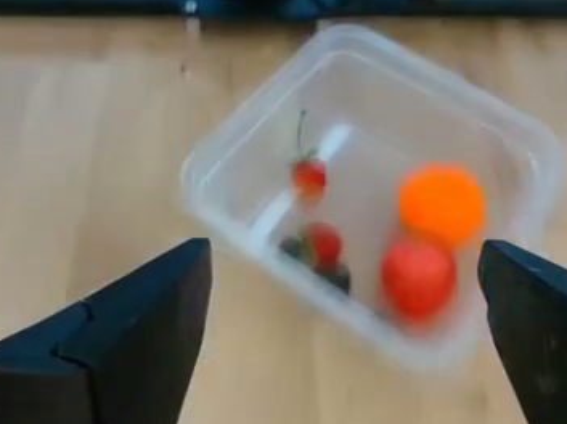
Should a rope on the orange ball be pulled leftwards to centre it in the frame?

yes

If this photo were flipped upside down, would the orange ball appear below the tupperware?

no

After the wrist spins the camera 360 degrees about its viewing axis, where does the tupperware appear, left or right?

right

